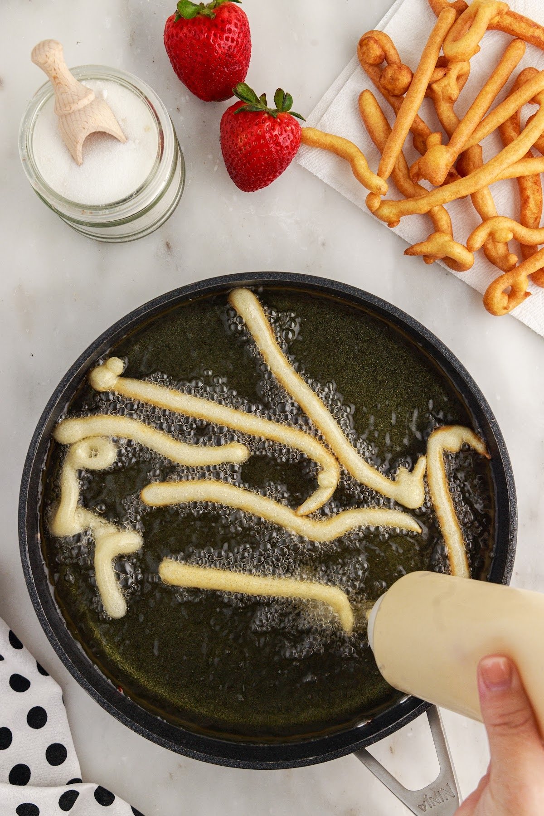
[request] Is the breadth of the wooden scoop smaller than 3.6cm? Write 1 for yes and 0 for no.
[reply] 1
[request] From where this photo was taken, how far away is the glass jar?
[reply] 47.6cm
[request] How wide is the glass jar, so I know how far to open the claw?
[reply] 8.1cm
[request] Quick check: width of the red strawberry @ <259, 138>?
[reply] 4.4cm
